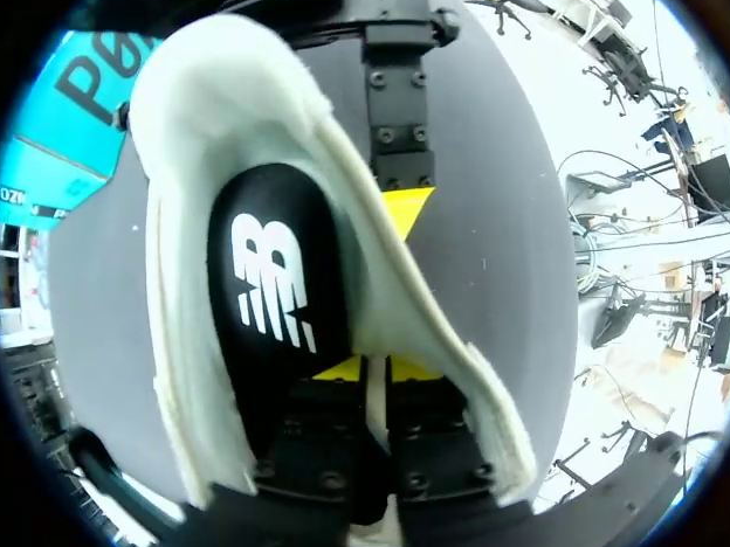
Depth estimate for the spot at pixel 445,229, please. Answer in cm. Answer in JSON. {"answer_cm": 14.1}
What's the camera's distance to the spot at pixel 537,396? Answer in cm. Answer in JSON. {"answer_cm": 14.4}
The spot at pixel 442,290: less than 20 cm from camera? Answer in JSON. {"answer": true}
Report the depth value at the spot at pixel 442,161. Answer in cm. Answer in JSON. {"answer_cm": 14.2}
